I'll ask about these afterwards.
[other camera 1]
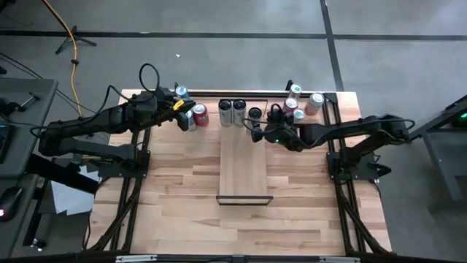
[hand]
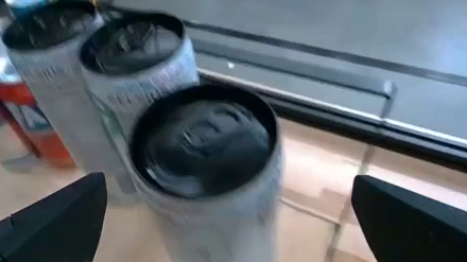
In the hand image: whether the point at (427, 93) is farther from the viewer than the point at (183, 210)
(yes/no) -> Yes.
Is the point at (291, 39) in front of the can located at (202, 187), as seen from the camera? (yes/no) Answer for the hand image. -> No.
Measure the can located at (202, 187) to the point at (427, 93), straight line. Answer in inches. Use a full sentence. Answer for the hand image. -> As the crow flies, the can located at (202, 187) to the point at (427, 93) is 68.4 in.
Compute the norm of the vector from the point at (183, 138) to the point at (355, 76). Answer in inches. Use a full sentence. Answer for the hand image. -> The point at (183, 138) and the point at (355, 76) are 67.1 in apart.
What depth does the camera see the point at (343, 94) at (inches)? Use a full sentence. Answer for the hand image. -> The point at (343, 94) lies at roughly 63.7 in from the camera.
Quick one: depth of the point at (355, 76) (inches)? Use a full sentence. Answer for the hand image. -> The point at (355, 76) appears at a camera distance of 67.5 in.
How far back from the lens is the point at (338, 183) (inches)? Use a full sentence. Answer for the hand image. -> The scene depth at the point at (338, 183) is 13.7 in.
